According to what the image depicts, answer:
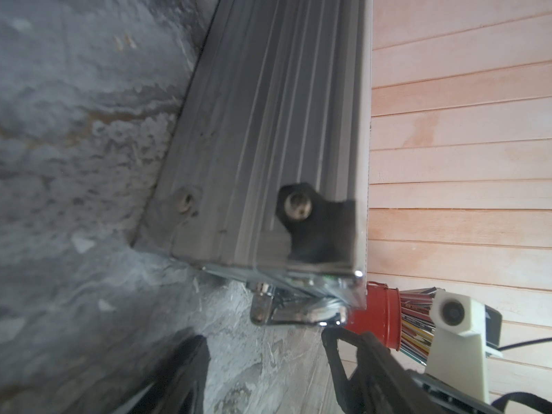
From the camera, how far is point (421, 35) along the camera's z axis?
449 mm

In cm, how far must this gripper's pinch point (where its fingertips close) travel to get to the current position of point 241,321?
4.0

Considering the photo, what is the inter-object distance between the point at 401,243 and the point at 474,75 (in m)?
0.324

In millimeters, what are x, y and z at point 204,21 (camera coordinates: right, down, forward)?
(-29, -70, 96)

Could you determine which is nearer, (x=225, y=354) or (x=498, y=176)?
(x=225, y=354)

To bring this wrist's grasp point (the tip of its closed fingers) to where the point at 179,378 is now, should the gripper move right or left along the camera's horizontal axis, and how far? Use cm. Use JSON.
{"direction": "left", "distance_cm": 3.1}

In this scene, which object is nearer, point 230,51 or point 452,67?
point 230,51

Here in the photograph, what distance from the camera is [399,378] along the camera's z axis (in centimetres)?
6.7

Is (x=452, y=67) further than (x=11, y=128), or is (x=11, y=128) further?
(x=452, y=67)

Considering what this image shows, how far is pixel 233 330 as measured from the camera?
0.390ft

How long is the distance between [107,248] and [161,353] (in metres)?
0.040

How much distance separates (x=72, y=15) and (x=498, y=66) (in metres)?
0.603

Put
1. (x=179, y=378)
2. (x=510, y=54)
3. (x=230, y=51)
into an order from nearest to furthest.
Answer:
(x=179, y=378)
(x=230, y=51)
(x=510, y=54)

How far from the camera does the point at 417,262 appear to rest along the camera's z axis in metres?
0.480

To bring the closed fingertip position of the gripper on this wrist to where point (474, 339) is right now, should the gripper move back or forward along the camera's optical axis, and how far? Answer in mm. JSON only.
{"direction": "forward", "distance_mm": 93}

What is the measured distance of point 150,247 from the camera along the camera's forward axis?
0.222 ft

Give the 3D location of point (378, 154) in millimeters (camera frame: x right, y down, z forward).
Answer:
(219, -105, 492)

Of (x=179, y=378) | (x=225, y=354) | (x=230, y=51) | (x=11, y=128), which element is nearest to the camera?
(x=11, y=128)

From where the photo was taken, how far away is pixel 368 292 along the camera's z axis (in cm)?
39.0

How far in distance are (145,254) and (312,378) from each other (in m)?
0.295

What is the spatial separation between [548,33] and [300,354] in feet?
2.025

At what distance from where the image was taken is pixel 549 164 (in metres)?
0.393

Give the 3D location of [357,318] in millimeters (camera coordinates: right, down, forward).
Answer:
(137, 174, 379)

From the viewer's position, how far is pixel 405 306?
0.358 metres

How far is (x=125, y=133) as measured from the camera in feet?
0.221

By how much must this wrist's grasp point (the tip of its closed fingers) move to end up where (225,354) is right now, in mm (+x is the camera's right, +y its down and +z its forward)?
(-28, 15, 18)

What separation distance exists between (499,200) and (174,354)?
0.572 m
